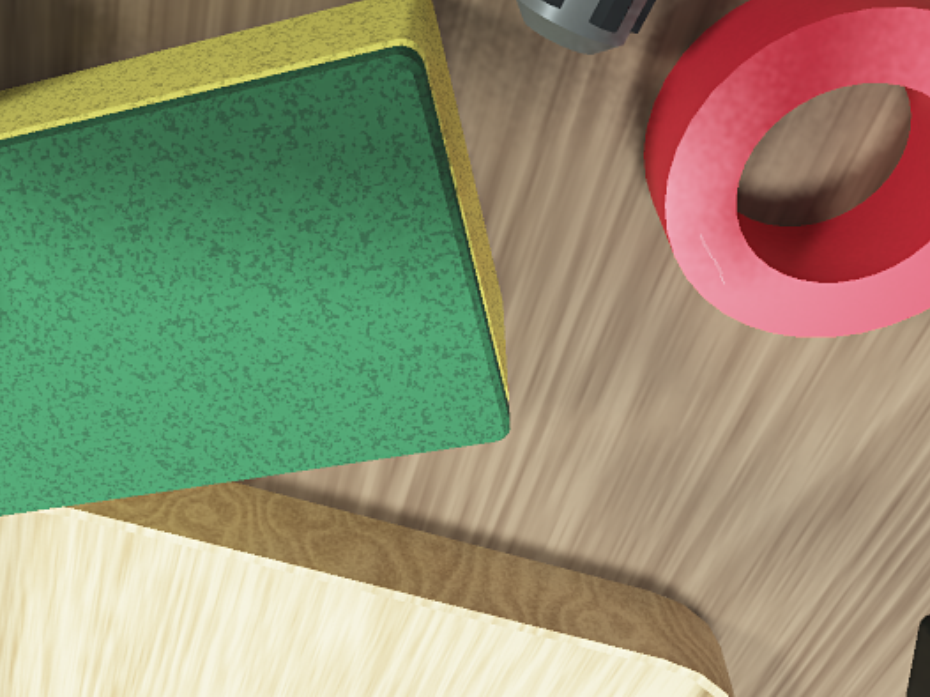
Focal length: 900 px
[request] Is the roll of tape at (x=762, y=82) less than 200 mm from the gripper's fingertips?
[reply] Yes.
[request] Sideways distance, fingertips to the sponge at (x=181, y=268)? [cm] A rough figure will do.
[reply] 3 cm to the left.
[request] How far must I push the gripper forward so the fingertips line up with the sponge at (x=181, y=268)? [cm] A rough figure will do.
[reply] 4 cm.
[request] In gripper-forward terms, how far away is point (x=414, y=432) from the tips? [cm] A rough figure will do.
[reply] 4 cm.
